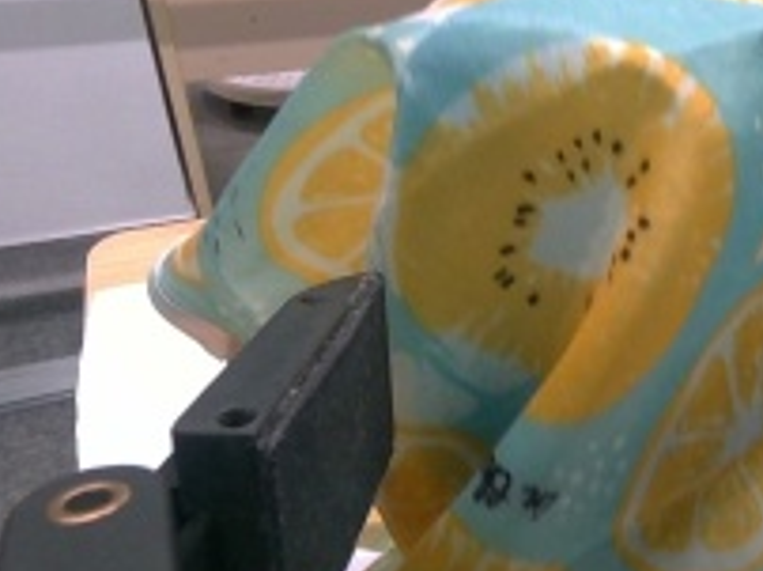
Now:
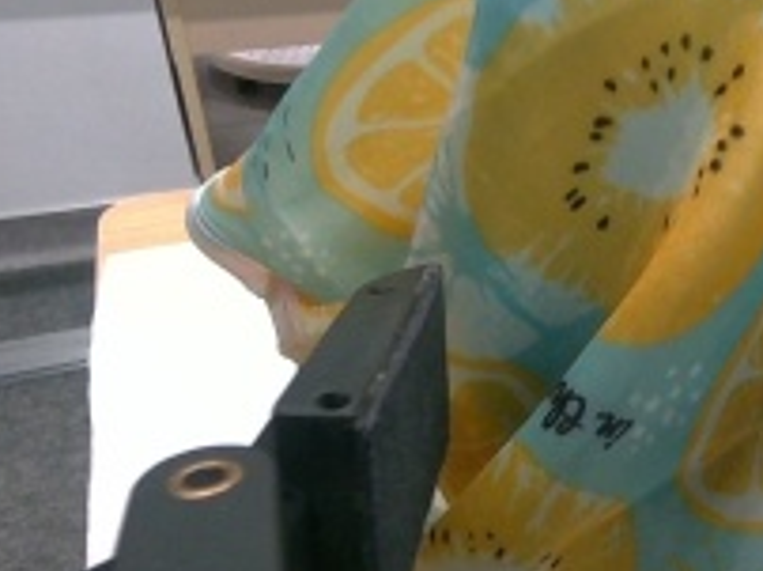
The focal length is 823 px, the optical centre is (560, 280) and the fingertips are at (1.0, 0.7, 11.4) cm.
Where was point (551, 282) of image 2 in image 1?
[487, 354]
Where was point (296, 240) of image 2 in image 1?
[250, 309]
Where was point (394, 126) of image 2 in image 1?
[338, 204]
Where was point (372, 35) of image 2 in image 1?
[309, 127]
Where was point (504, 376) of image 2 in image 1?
[447, 441]
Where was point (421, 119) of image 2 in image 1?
[363, 195]
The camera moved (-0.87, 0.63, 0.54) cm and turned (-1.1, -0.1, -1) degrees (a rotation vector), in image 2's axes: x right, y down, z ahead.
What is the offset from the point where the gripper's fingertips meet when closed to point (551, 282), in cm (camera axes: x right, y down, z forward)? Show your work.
Same point in image 1: (487, 354)
Lens distortion: small
Corrected for the turn = (487, 354) rotated by (1.1, 0.1, 1) degrees = (487, 337)
Shift in x = 487 - 551 = -64 px
Pixels from centre = 487 - 560 = -73 px
Depth = (focal length × move right - pixels from centre × move ahead) / shift = (823 × (-0.87) - (-73) × 0.54) / (-64) = (-716.01 - (-39.42)) / (-64) = -676.59 / (-64) = 10.6 cm
Right of the camera = (x - centre x) × depth / focal length = (551 - 560) × 10.6 / 823 = -0.1 cm
Down from the camera = (y - centre y) × depth / focal length = (282 - 280) × 10.6 / 823 = 0.0 cm
From the fingertips = (right, down, depth) - fingertips = (-0.1, 0.0, 10.6) - (1.0, 0.7, 11.4) = (-1.1, -0.7, -0.8) cm
Would closing now pinch that exact spot? yes
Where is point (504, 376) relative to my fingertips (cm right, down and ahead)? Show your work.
Same point in image 1: (447, 441)
Lens distortion: small
Corrected for the turn = (447, 441) rotated by (1.1, 0.1, 1) degrees = (446, 423)
Shift in x = 446 - 504 = -58 px
Pixels from centre = 446 - 560 = -114 px
Depth = (focal length × move right - pixels from centre × move ahead) / shift = (823 × (-0.87) - (-114) × 0.54) / (-58) = (-716.01 - (-61.56)) / (-58) = -654.45 / (-58) = 11.3 cm
Right of the camera = (x - centre x) × depth / focal length = (504 - 560) × 11.3 / 823 = -0.8 cm
Down from the camera = (y - centre y) × depth / focal length = (376 - 280) × 11.3 / 823 = 1.3 cm
From the fingertips = (right, down, depth) - fingertips = (-0.8, 1.3, 11.3) - (1.0, 0.7, 11.4) = (-1.8, 0.6, -0.1) cm
Would closing now pinch that exact spot? yes
